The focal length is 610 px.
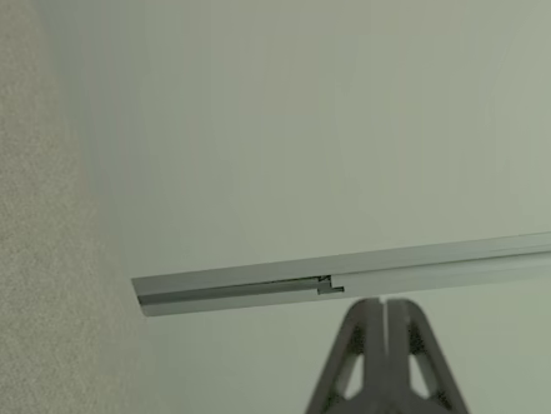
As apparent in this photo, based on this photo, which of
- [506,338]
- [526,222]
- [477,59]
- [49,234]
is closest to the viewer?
[49,234]

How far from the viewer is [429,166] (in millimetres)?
694

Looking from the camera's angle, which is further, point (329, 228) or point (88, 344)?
point (329, 228)

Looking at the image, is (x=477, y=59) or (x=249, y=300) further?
(x=249, y=300)

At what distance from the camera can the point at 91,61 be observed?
0.676 metres

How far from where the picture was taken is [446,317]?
0.780 m

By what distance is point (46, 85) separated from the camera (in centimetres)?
38.6

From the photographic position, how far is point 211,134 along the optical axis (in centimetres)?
69.8

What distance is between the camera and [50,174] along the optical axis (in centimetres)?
36.0

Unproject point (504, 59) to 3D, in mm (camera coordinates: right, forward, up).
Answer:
(242, 632, 158)

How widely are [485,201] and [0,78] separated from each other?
53.8 cm

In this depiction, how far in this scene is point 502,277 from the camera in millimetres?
757

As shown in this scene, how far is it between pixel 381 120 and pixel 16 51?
16.00 inches

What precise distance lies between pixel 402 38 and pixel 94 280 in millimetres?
404

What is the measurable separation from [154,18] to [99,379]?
0.400 meters

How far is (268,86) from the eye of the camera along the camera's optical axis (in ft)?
2.198

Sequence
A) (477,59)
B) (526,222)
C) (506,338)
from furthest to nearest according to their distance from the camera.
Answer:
1. (506,338)
2. (526,222)
3. (477,59)

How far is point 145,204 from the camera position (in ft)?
2.437

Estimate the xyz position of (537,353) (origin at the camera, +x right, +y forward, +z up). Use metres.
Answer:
(0.370, 0.804, -0.205)

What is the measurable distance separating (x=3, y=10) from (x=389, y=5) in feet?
1.267

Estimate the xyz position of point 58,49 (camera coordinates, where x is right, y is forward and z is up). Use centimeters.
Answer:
(-20.7, 67.1, 15.3)

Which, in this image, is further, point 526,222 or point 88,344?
point 526,222

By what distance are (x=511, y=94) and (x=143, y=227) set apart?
446mm
